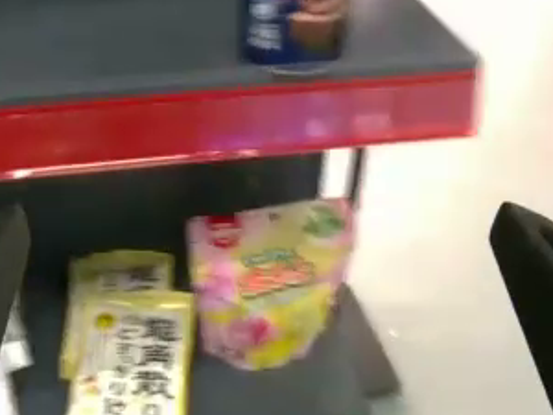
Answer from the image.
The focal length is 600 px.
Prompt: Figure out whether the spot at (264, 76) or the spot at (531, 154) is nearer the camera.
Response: The spot at (264, 76).

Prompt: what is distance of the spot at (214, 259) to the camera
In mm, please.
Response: 606 mm.

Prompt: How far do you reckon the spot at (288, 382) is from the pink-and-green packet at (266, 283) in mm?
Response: 137 mm.

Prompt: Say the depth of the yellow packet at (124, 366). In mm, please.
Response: 660 mm.

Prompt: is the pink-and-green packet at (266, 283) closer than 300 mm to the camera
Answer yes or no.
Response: No.

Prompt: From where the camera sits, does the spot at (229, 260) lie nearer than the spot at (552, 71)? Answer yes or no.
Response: Yes.

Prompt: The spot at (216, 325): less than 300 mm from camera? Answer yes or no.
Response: No.

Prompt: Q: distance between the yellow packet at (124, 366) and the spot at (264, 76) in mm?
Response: 430 mm.

